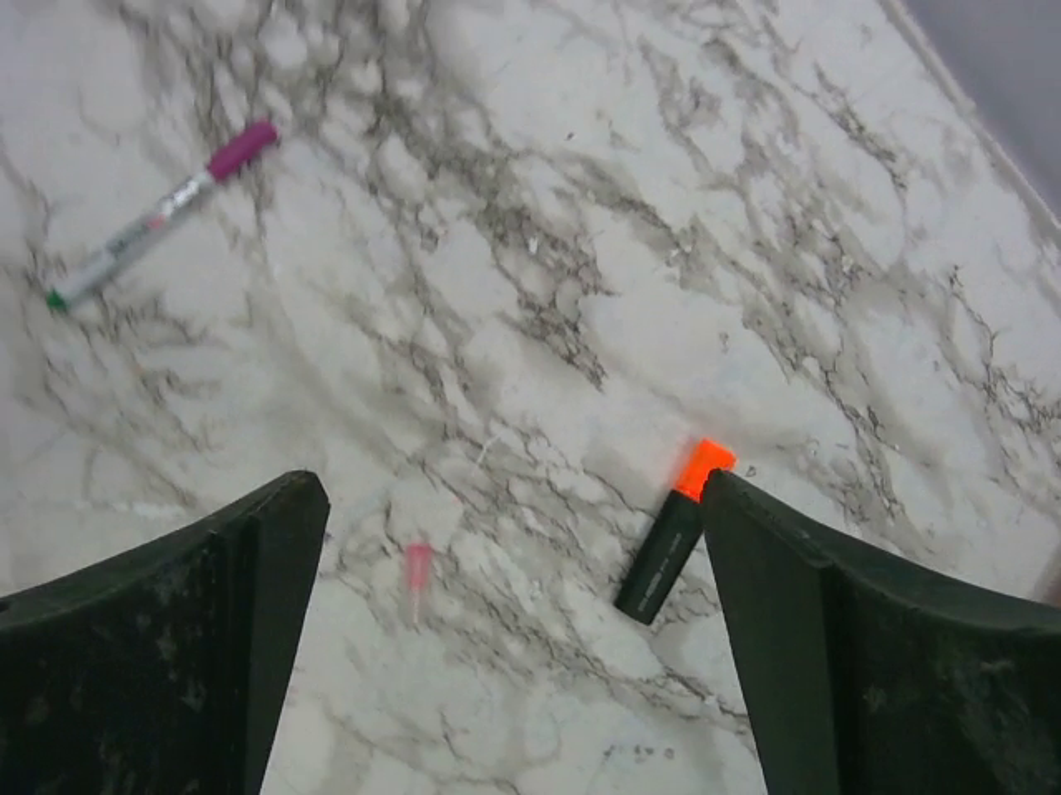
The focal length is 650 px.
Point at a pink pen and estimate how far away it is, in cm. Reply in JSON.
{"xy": [241, 149], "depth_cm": 33.6}
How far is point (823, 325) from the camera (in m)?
0.41
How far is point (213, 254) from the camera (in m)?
0.34
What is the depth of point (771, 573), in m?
0.10
